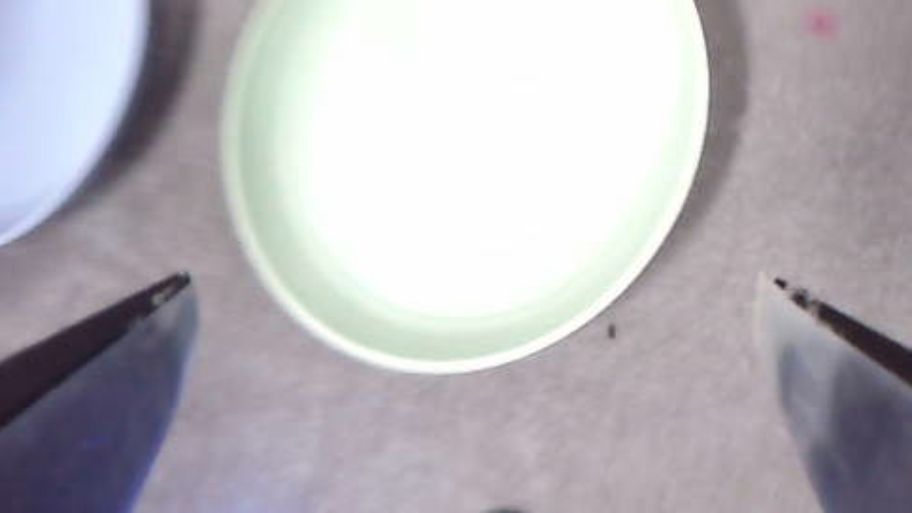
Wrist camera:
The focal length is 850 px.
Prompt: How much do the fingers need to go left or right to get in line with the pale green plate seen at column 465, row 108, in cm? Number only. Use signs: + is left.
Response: 1.1

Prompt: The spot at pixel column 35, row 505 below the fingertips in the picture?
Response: yes

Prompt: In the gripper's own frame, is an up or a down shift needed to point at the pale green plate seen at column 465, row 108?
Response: down

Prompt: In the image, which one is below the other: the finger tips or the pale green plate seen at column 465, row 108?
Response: the finger tips

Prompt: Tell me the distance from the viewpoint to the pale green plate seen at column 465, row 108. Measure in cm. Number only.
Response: 35.0

